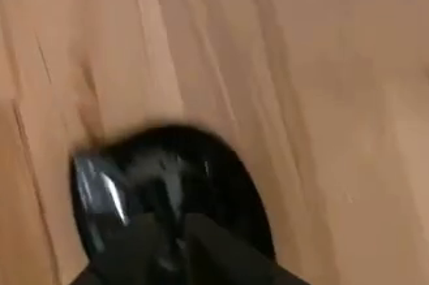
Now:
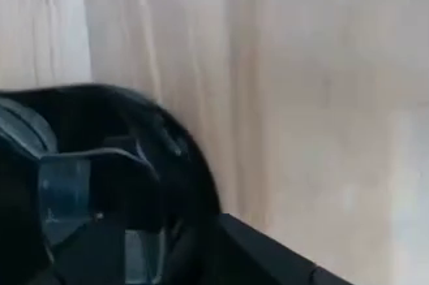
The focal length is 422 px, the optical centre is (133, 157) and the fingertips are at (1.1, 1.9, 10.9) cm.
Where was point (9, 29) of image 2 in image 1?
[124, 82]
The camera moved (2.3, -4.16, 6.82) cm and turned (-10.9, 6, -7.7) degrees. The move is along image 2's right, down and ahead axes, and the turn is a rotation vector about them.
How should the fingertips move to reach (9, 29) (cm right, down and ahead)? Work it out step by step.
In image 1: (124, 82)
Lens distortion: small
Without the rotation = (124, 82) rotated by (10.9, -6, 7.7) degrees = (94, -9)
Disparity in x = 94 - 9 = 85 px
Pixels from centre = 94 - 133 = -39 px
Depth = (focal length * move right - pixels from centre * move ahead) / disparity = (422 * 2.3 - (-39) * 6.82) / 85 = (970.6 - (-265.98)) / 85 = 1236.58 / 85 = 14.5 cm
Right of the camera = (x - centre x) * depth / focal length = (9 - 133) * 14.5 / 422 = -4.3 cm
Down from the camera = (y - centre y) * depth / focal length = (29 - 157) * 14.5 / 422 = -4.4 cm
From the fingertips = (right, down, depth) - fingertips = (-4.3, -4.4, 14.5) - (1.1, 1.9, 10.9) = (-5.4, -6.3, 3.6) cm
Between the fingers? no
